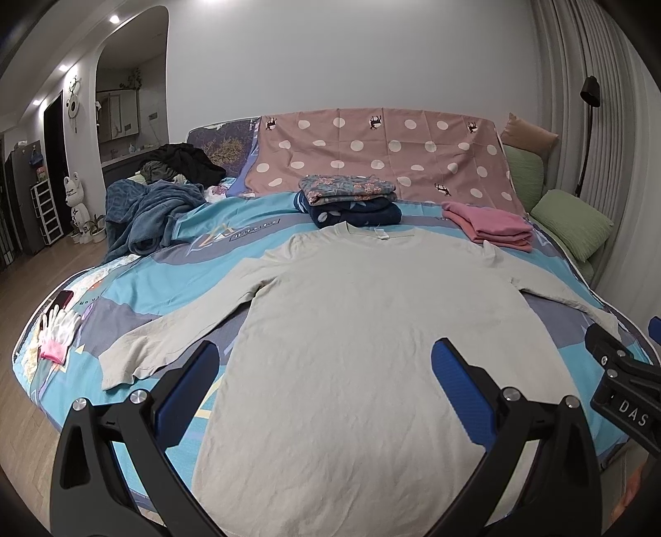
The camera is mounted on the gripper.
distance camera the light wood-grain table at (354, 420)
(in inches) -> I don't see a light wood-grain table.
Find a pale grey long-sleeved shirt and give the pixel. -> (372, 330)
